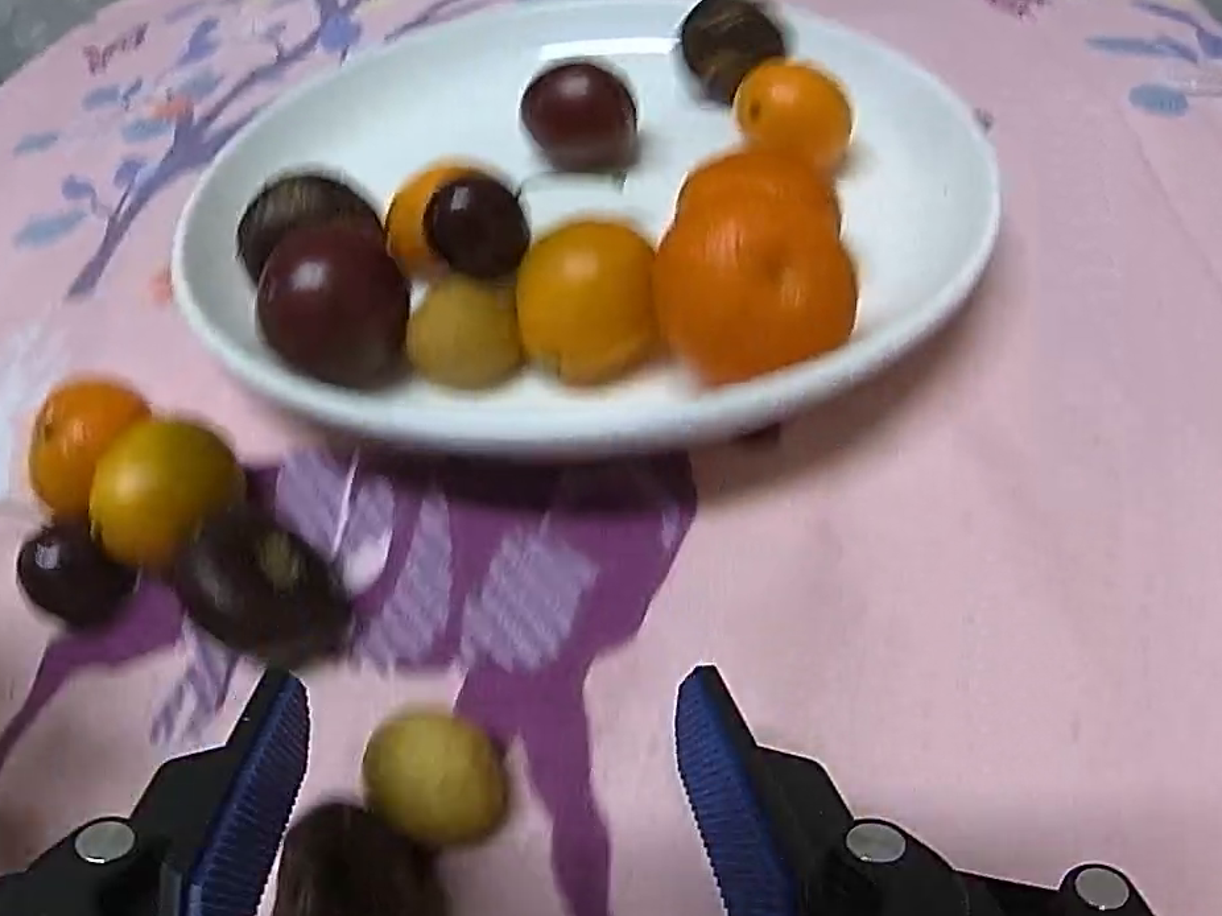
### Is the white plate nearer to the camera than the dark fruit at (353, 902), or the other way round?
It's the dark fruit.

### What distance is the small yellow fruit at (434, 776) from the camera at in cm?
Maybe 13.3 centimeters.

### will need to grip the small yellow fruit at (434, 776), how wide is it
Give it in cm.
Around 2.8 centimeters across.

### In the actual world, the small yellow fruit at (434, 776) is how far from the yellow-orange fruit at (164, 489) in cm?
Close to 9.2 centimeters.

